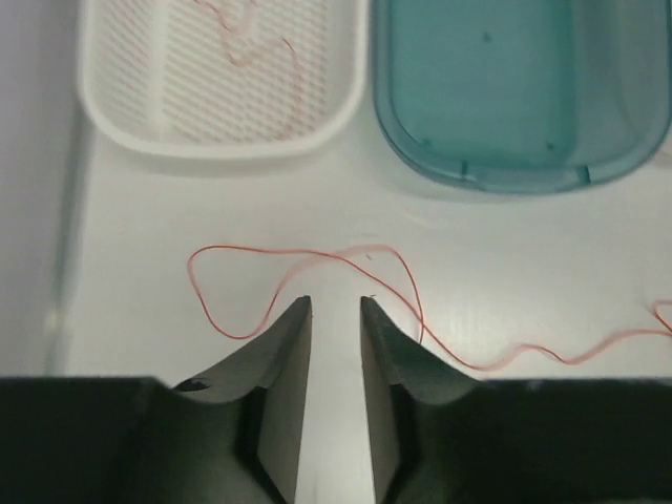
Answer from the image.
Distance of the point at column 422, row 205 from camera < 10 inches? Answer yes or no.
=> no
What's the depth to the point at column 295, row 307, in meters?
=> approximately 0.131 meters
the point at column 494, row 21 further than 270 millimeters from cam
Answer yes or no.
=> yes
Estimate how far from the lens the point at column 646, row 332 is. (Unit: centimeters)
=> approximately 38.2 centimeters
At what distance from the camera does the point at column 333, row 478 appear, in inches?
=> approximately 15.1 inches
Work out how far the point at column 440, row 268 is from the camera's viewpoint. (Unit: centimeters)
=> approximately 40.1 centimeters
